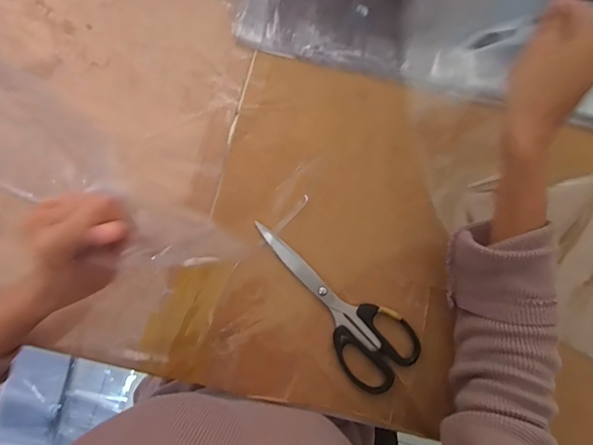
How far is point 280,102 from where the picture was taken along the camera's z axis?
407 millimetres

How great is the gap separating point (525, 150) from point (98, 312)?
1.290 ft

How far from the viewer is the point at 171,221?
1.220 ft

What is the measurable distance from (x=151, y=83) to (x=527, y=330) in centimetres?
42.0

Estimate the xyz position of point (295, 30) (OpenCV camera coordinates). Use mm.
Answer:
(-1, -212, 419)

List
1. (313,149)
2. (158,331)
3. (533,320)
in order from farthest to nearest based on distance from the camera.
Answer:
(313,149), (158,331), (533,320)

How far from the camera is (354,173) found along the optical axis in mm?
393

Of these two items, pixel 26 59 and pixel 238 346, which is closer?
pixel 238 346

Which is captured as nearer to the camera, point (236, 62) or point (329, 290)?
point (329, 290)

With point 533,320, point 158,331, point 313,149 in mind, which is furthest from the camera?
point 313,149

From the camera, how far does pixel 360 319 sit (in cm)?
36.2

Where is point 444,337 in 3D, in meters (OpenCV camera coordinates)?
(0.140, 0.109, 0.358)

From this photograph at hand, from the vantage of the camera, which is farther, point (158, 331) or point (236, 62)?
point (236, 62)

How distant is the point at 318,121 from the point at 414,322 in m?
0.226

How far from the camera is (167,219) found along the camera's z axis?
0.371 metres

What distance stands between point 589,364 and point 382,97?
33.9 centimetres

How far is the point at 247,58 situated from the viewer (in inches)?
16.24

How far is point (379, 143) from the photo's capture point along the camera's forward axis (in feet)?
1.307

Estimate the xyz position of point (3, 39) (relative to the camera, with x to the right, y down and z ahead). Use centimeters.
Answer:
(-31.7, -19.8, 41.0)

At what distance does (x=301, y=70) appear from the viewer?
413mm

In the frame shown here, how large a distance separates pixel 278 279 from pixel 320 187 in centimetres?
10.2

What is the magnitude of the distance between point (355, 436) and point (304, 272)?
0.778 ft

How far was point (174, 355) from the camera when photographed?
0.357m
